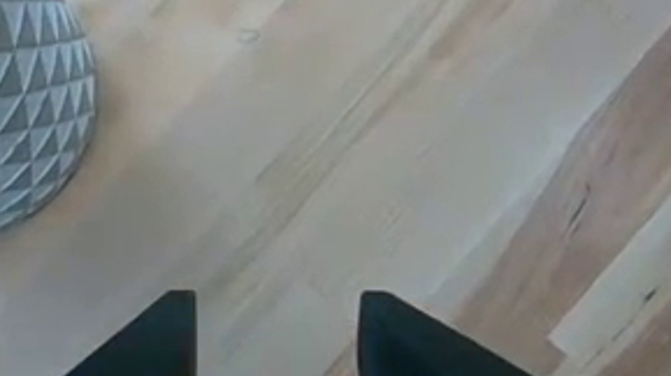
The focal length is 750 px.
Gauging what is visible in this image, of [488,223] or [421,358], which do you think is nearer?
[421,358]

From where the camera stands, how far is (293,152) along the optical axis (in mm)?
334

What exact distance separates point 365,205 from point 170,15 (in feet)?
0.417

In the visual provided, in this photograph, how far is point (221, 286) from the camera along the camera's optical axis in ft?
1.049

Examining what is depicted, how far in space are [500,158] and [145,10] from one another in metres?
0.174

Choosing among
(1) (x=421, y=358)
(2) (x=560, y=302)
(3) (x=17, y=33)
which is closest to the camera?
(1) (x=421, y=358)

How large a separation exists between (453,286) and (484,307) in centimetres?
1.5

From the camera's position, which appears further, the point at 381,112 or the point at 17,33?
the point at 381,112

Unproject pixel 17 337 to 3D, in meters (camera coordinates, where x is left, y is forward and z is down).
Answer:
(0.139, 0.313, 0.066)

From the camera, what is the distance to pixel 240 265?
322 millimetres

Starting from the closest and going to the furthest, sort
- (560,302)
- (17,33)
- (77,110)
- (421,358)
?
1. (421,358)
2. (17,33)
3. (77,110)
4. (560,302)

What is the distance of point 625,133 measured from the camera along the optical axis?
0.338 metres

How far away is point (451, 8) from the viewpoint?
1.147ft

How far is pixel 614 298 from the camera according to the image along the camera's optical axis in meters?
0.323

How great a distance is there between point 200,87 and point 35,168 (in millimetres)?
88

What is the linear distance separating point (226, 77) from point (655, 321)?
206mm

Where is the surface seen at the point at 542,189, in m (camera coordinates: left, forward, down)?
(-0.085, 0.332, 0.001)

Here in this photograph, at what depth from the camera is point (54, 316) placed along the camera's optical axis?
0.315 metres

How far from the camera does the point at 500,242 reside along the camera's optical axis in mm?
327

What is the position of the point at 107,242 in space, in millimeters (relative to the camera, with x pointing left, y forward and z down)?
(101, 323, 24)

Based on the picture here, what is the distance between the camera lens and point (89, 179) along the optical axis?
329 mm

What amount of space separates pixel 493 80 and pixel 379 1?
2.44 inches

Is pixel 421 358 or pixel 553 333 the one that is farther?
pixel 553 333
